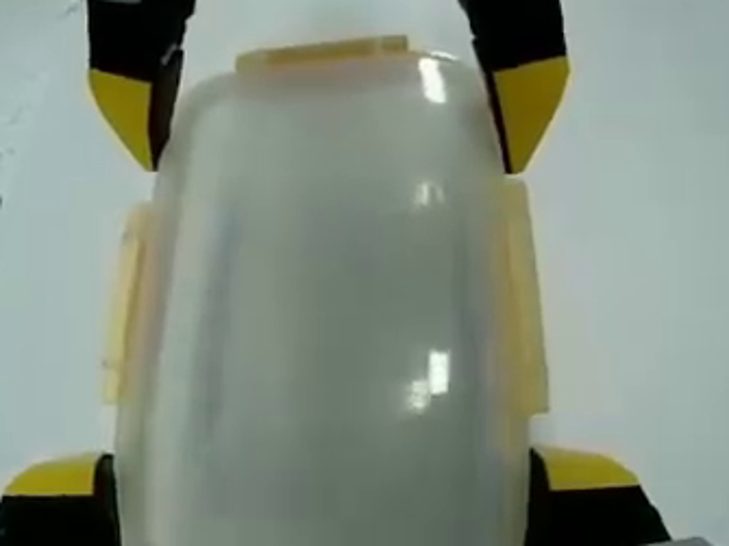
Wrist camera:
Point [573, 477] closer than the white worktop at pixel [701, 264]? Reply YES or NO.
YES
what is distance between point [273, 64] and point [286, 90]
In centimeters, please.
about 1.2 cm
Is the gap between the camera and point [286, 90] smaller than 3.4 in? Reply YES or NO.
NO
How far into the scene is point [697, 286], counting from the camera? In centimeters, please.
about 17.4 cm
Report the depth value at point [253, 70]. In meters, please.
about 0.169 m
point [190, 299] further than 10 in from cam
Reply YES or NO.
NO
